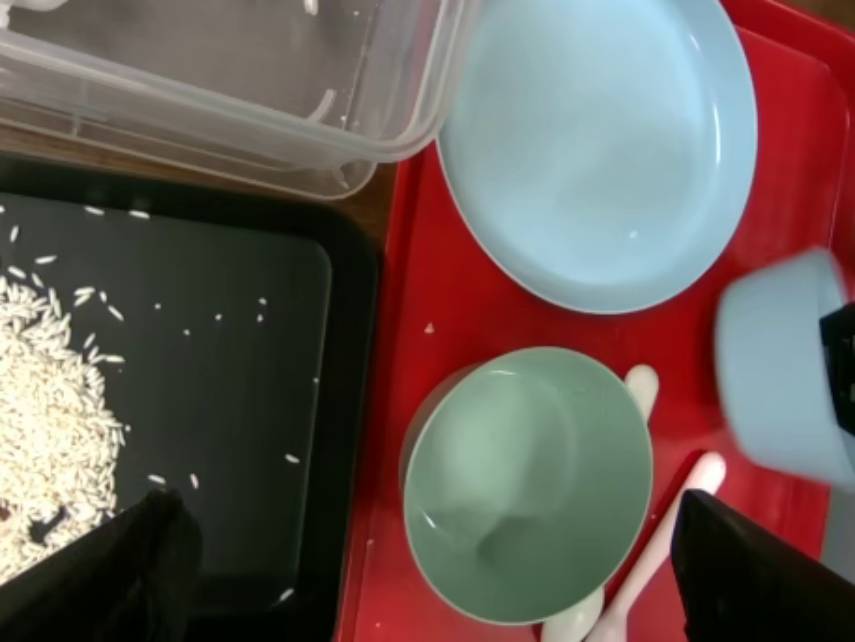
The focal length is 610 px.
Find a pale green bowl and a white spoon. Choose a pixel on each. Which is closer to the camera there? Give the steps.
Pale green bowl: at (530, 444), depth ≈ 30.5 cm
White spoon: at (708, 472), depth ≈ 34.1 cm
Compare the depths: 30.5 < 34.1
Answer: pale green bowl
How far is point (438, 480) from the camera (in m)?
0.289
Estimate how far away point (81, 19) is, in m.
0.228
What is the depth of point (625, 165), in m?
0.316
